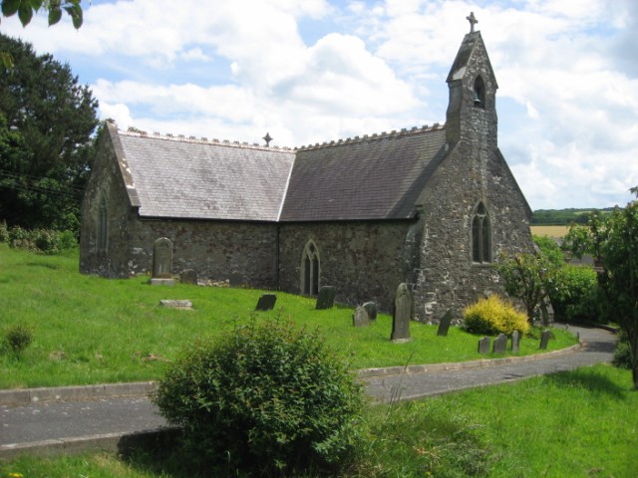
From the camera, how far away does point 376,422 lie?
866 cm

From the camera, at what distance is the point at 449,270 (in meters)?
25.1

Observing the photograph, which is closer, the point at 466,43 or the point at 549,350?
the point at 549,350

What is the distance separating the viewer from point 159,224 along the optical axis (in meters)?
27.1

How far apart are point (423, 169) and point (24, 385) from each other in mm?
18961

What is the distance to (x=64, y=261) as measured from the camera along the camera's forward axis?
37.3 metres

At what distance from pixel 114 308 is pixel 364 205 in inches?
486

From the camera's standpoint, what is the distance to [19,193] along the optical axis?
50.5 metres

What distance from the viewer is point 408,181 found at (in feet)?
85.8

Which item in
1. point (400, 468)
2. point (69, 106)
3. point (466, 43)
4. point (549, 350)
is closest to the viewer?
point (400, 468)

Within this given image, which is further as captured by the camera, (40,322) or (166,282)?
(166,282)

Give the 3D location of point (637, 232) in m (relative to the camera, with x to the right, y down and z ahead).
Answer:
(7.36, -0.15, 15.55)

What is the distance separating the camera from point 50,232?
4862cm

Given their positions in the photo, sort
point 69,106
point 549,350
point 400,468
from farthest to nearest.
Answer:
point 69,106
point 549,350
point 400,468

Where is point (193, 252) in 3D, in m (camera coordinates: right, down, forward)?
(-5.23, 0.56, 28.12)

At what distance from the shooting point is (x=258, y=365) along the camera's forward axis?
746cm

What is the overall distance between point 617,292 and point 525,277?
30.5 feet

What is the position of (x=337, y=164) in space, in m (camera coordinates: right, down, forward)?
(0.84, -3.38, 30.64)

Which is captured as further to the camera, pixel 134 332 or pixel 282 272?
pixel 282 272

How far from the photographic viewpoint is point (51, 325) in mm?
13930

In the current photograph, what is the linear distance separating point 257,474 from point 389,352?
29.5ft

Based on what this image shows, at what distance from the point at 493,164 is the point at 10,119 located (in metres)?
42.9

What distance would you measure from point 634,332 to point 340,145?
722 inches
